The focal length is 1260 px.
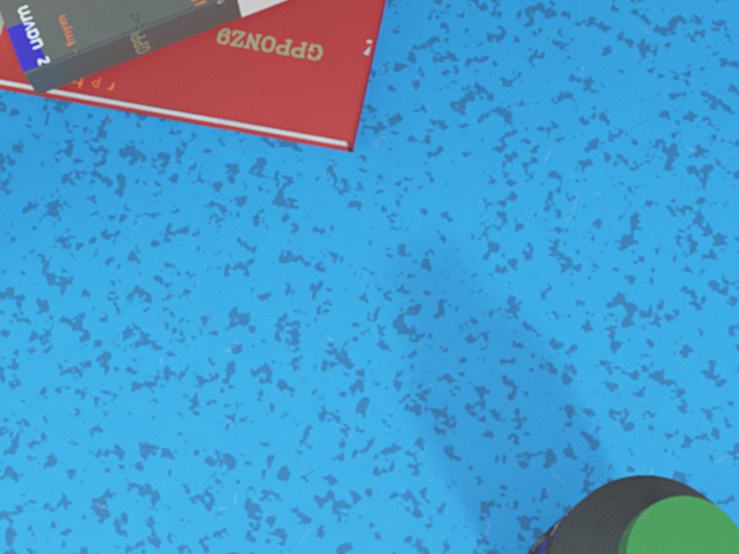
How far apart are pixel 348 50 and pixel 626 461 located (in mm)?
198

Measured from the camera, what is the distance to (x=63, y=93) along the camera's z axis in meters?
0.521

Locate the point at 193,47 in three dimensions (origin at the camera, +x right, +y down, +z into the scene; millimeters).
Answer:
(-72, -94, 517)

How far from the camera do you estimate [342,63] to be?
0.513m

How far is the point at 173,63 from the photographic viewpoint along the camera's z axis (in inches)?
20.28

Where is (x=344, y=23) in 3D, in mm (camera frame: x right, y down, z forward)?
(-10, -104, 519)

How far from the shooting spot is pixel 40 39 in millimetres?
498

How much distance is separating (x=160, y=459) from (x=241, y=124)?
139mm

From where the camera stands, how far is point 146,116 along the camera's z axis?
0.521 m

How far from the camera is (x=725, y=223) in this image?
0.501m

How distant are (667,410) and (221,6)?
0.238 m

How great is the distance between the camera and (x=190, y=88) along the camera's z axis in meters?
0.512

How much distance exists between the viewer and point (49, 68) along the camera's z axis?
1.631 ft

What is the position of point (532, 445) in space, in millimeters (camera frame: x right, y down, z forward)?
(62, 64, 477)

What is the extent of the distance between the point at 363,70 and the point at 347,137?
30 millimetres

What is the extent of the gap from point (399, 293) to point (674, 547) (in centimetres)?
20.6

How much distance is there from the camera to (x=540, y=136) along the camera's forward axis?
0.514 metres
